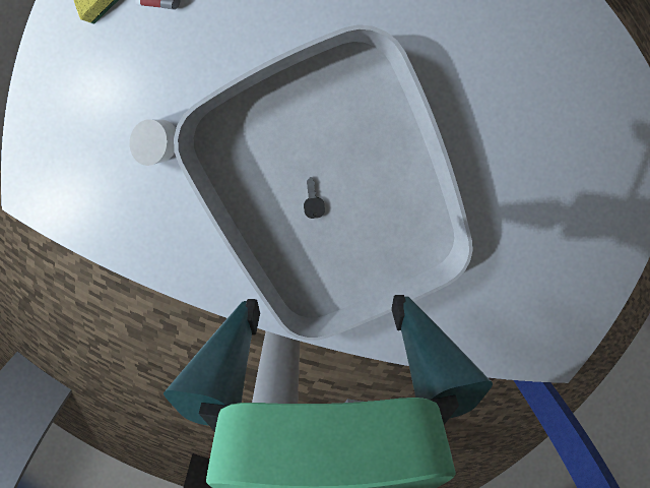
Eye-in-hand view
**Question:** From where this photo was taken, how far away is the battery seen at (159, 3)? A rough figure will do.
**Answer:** about 170 mm

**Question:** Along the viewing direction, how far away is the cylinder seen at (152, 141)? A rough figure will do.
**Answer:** about 215 mm

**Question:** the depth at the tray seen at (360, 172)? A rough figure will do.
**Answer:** about 257 mm

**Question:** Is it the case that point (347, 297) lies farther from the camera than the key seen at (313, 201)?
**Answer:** yes

